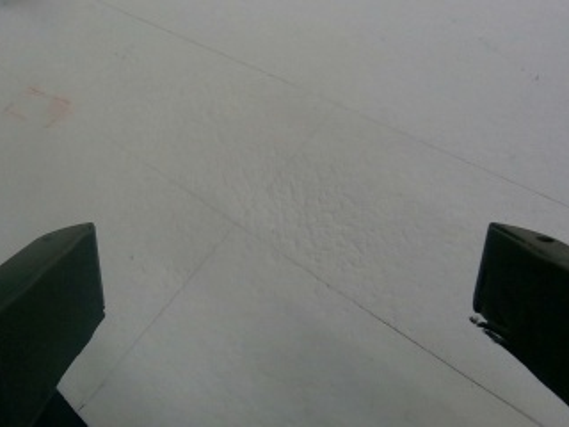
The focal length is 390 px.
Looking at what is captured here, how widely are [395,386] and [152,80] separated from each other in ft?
0.74

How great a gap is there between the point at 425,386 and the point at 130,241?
0.15 m

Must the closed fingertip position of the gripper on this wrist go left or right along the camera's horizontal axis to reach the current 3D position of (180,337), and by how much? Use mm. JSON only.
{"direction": "left", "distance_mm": 46}

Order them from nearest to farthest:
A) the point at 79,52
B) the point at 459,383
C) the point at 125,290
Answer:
1. the point at 459,383
2. the point at 125,290
3. the point at 79,52

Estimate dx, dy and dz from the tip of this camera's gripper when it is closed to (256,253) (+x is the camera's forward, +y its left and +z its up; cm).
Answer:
(7.5, 1.3, -1.3)

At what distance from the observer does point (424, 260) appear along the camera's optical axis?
0.18 m

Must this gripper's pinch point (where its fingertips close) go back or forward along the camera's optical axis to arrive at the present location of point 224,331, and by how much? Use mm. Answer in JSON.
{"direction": "forward", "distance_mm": 58}

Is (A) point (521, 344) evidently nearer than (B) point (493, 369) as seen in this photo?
Yes

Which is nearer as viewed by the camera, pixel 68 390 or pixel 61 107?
pixel 68 390

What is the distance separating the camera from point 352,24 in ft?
0.85

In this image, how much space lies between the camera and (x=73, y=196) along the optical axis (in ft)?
0.69

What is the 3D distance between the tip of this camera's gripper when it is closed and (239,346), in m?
0.08

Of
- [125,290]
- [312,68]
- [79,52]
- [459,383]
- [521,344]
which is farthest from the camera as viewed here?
[79,52]

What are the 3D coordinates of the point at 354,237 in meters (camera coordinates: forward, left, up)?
(0.187, -0.033, -0.011)

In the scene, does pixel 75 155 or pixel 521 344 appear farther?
pixel 75 155

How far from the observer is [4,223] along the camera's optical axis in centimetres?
20.6

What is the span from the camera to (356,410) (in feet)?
0.51

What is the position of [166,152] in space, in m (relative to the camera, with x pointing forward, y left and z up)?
(0.220, 0.069, 0.036)

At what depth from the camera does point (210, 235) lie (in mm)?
193

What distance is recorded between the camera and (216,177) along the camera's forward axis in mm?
210

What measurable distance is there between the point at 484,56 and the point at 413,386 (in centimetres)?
19.0

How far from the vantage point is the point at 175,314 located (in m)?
0.18

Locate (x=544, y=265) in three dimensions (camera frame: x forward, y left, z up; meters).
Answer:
(0.078, -0.050, -0.010)

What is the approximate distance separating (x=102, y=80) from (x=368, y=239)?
0.20 m

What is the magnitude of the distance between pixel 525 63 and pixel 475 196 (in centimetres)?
9.6

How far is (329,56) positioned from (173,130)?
0.11m

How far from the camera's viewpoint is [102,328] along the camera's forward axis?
17.4 centimetres
